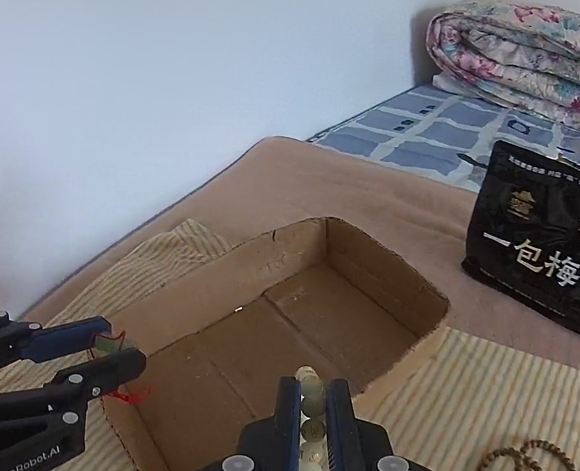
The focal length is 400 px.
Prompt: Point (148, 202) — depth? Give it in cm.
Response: approx. 54.2 centimeters

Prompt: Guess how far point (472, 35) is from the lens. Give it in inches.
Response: approx. 35.7 inches

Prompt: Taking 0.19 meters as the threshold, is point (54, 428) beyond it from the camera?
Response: no

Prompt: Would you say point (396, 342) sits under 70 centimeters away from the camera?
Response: yes

